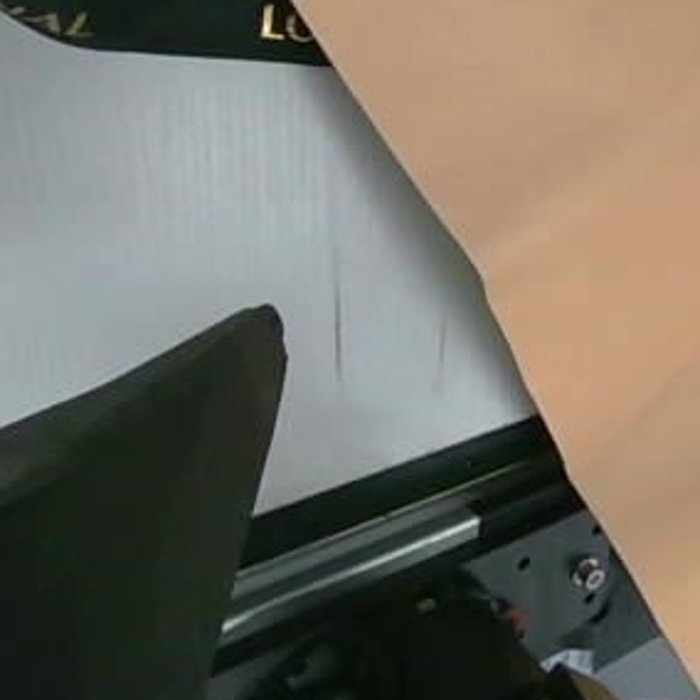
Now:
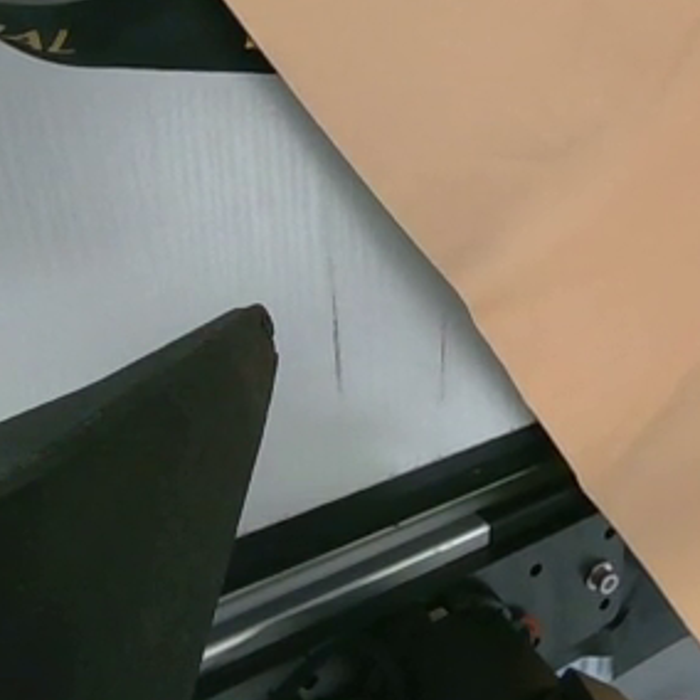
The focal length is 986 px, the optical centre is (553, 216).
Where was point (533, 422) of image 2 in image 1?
[532, 415]
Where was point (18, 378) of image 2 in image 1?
[20, 359]
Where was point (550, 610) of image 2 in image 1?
[536, 603]
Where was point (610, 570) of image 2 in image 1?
[596, 566]
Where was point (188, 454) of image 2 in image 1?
on the gripper
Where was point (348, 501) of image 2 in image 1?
[341, 490]
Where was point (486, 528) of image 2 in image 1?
[476, 521]
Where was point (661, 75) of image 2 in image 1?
[669, 77]
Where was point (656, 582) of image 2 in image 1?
[635, 581]
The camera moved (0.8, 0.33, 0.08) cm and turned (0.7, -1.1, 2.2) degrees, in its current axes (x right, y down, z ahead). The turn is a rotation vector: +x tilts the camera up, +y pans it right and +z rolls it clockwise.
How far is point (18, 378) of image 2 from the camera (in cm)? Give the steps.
Match in image 1: (20, 359)
Lens distortion: small
With the camera's turn undone = (20, 359) rotated by (-0.7, 1.1, -2.2) degrees = (49, 390)
Parallax in x = 49 - 18 = 31 px
Pixels from centre = 49 - 553 = -504 px
Depth = (focal length · move right - pixels from centre · move ahead) / parallax = (986 · 0.8 - (-504) · 0.08) / 31 = (788.8 - (-40.32)) / 31 = 829.12 / 31 = 26.7 cm
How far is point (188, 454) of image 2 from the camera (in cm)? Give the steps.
Match in image 1: it moves with the camera, so can't triangulate
Depth ≈ 11.6 cm
